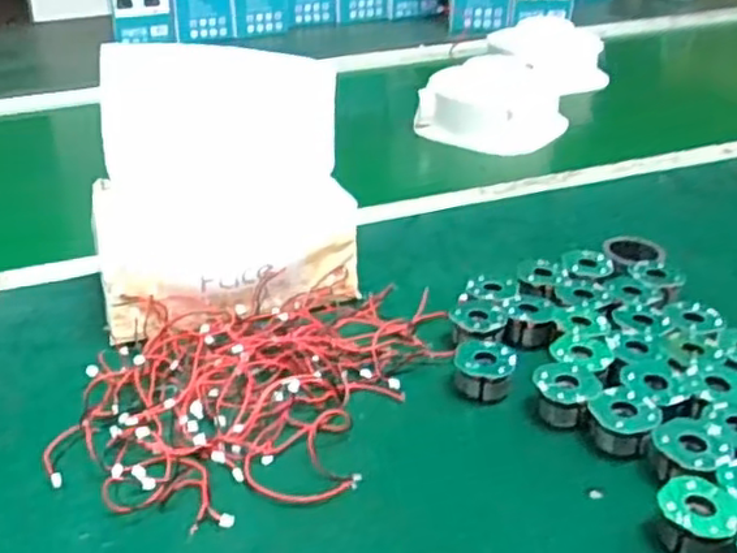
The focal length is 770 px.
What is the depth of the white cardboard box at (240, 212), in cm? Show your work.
Opposite edges: (138, 43), (138, 341)
Actual size ≈ 18.6 cm
Apparent size = 341 − 43 = 298 px
Distance from the camera = focal length × actual size / apparent size = 770 × 18.6 / 298 = 48.1 cm
